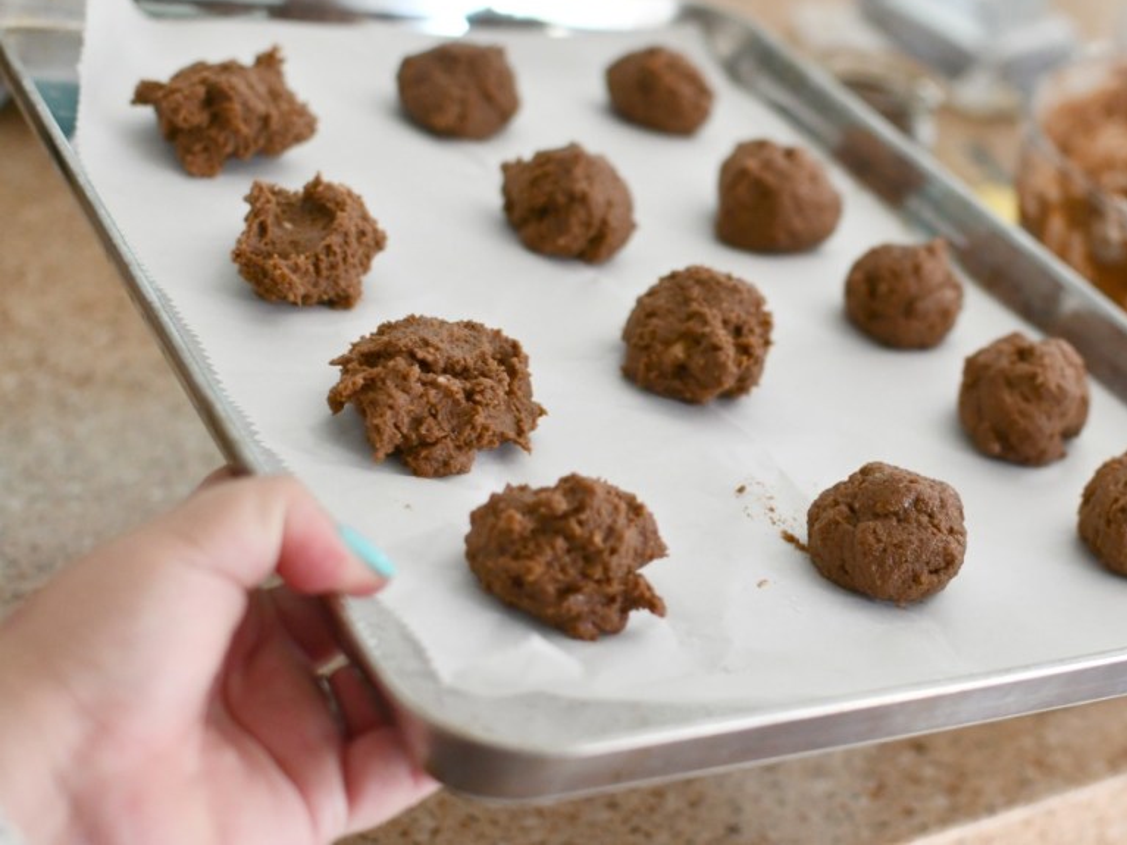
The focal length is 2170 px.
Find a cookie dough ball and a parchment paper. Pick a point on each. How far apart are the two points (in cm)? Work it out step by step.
Cookie dough ball: pixel (438, 393), depth ≈ 53.7 cm
Parchment paper: pixel (611, 419), depth ≈ 58.5 cm
Difference in the image plane ≈ 4.1 cm
Depth difference = 58.5 − 53.7 = 4.8 cm
Distance = √(difference in the image plane² + depth difference²) = √(4.1² + 4.8²) = 6.3 cm
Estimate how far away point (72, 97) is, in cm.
61.6
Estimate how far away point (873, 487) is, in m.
0.550
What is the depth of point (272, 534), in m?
0.459
